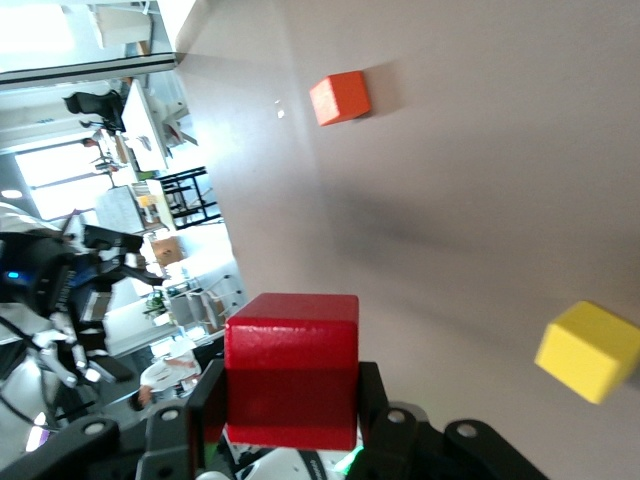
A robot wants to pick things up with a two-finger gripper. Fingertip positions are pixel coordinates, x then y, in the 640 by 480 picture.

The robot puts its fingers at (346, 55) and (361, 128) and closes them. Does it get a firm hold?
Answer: Yes

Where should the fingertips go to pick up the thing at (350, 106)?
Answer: [[336, 69], [353, 126]]

